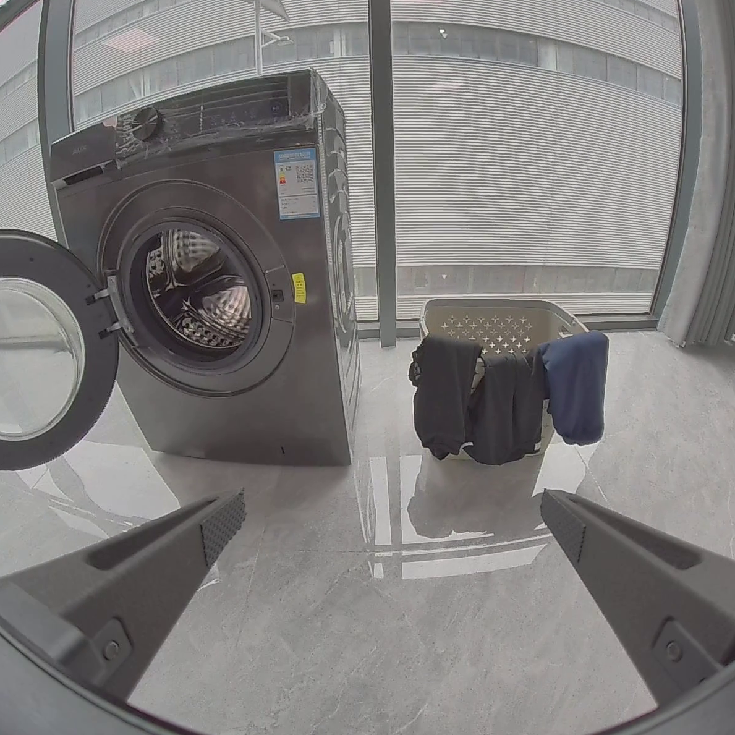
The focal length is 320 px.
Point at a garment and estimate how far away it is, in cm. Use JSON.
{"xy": [443, 363], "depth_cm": 62.1}
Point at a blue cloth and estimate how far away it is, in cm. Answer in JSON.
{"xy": [575, 363], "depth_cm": 59.7}
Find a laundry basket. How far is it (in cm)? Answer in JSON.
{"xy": [514, 327], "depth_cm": 86.9}
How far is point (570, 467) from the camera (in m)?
0.735
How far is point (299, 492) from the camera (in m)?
0.715
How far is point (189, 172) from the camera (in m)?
0.458
